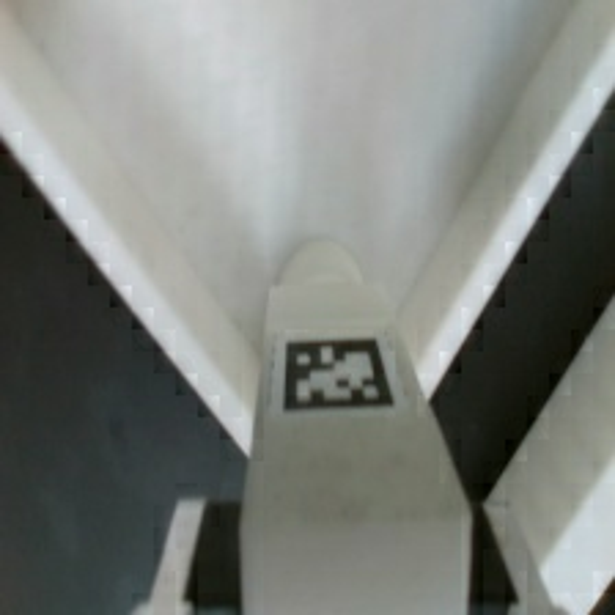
Looking at this photo, what's the depth of the surface at [410, 199] (inches)? Leave out the unit.

5.5

How far is the surface at [122, 83] from where the picture was taken (inches)? Leave out the unit.

5.1

Let me know the depth of the surface at [182, 215]. Answer in inches. Leave out the unit.

5.5

